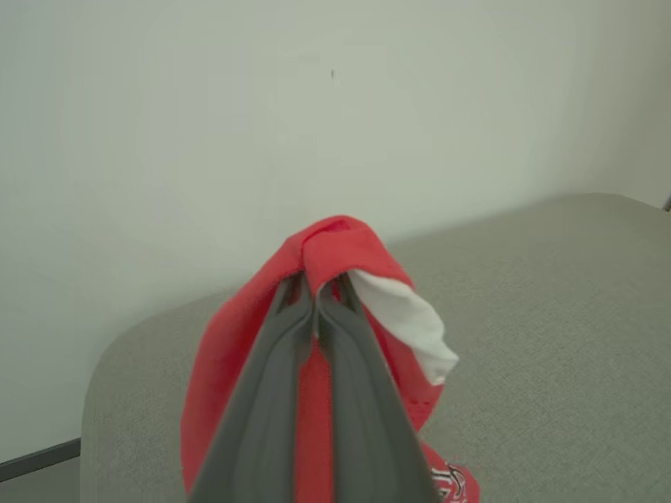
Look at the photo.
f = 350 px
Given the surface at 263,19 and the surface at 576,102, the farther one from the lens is the surface at 576,102.
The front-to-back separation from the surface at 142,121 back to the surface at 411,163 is 10 cm.
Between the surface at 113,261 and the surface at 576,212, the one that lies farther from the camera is the surface at 576,212.
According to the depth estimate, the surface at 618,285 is 35 cm from the camera.
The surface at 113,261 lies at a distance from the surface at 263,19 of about 31 cm.
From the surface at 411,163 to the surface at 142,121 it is 30 cm.
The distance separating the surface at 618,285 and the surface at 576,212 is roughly 14 cm.
